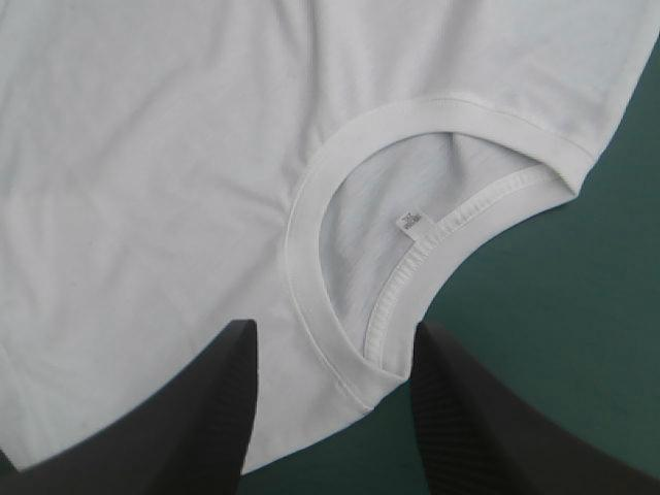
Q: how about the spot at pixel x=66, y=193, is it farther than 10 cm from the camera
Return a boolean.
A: True
